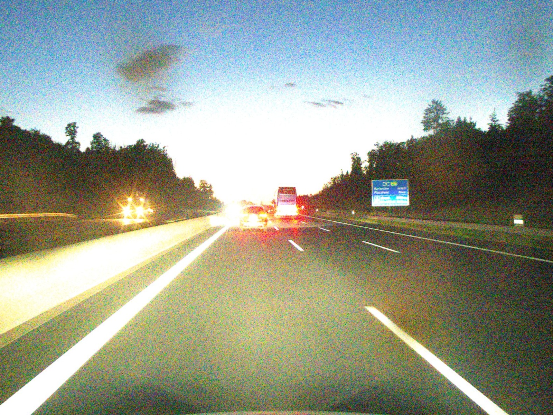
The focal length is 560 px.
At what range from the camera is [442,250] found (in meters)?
21.5

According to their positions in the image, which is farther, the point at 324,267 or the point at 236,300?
the point at 324,267

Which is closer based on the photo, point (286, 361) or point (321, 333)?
point (286, 361)

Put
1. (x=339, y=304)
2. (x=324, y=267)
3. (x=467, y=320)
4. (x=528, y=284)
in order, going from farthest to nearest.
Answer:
1. (x=324, y=267)
2. (x=528, y=284)
3. (x=339, y=304)
4. (x=467, y=320)

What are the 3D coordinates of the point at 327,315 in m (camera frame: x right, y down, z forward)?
(0.75, 1.51, 8.19)

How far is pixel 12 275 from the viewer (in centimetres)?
716

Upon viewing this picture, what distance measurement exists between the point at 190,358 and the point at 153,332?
1147 mm

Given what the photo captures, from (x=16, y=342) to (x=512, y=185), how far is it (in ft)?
172

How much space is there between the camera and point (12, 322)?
6720 mm

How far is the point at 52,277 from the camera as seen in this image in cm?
854

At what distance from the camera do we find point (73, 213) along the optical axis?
240ft

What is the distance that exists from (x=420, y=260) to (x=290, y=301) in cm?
912

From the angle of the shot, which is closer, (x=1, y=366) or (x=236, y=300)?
(x=1, y=366)

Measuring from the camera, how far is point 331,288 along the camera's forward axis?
10843 millimetres

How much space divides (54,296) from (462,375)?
232 inches

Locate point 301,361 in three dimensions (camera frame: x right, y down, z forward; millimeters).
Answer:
(260, 1509, 5748)

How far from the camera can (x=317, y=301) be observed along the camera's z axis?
376 inches

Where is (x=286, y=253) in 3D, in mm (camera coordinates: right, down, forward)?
(328, 1488, 18844)

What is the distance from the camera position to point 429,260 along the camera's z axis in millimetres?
17398

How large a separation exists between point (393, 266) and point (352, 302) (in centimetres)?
627

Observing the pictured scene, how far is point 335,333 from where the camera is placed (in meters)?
7.07

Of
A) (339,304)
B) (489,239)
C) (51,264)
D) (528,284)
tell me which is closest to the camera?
(51,264)

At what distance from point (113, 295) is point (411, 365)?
5.66 m
